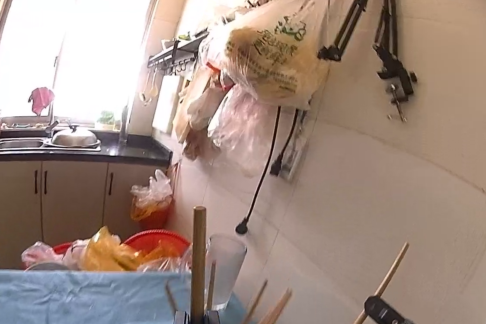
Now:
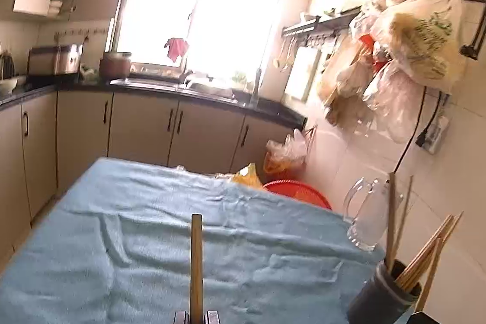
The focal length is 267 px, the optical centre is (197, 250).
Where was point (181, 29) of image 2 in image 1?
[48, 78]
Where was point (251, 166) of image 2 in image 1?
[103, 230]
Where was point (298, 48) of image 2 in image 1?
[163, 77]
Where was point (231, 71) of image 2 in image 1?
[98, 113]
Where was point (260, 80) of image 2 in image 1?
[128, 117]
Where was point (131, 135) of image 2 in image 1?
[3, 203]
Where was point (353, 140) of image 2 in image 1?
[212, 174]
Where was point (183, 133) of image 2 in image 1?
[51, 193]
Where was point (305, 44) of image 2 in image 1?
[169, 72]
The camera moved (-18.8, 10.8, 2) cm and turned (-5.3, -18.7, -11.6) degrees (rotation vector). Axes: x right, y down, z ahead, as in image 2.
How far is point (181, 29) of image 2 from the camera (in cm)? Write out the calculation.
In image 1: (48, 78)
Lens distortion: too large to triangulate
Estimated depth ~ 144.1 cm
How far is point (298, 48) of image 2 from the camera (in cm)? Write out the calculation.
In image 1: (163, 77)
Lens distortion: too large to triangulate
Estimated depth ~ 129.7 cm
